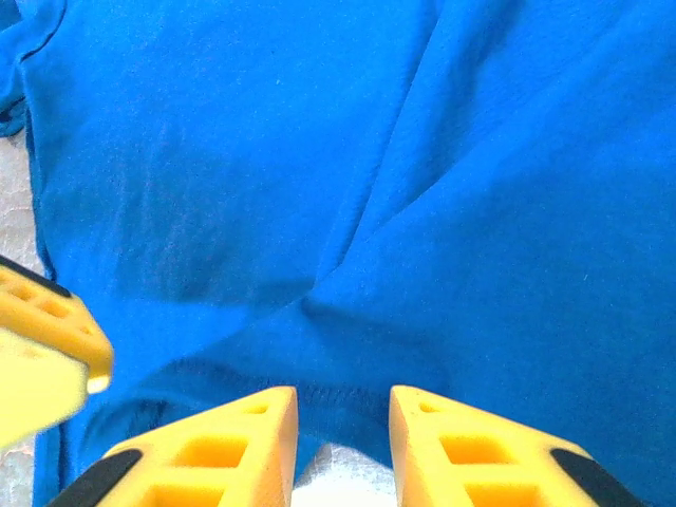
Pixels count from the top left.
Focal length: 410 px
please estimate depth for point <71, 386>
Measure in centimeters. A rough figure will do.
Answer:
about 12 centimeters
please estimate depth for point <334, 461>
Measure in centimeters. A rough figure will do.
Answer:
about 16 centimeters
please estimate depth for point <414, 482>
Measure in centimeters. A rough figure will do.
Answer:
about 7 centimeters
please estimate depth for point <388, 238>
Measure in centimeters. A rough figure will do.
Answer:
about 16 centimeters
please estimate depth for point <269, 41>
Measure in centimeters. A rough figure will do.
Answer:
about 23 centimeters
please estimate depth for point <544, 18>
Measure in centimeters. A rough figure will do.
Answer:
about 16 centimeters
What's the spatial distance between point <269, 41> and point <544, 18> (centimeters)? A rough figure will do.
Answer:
about 14 centimeters
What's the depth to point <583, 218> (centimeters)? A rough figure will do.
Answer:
about 14 centimeters
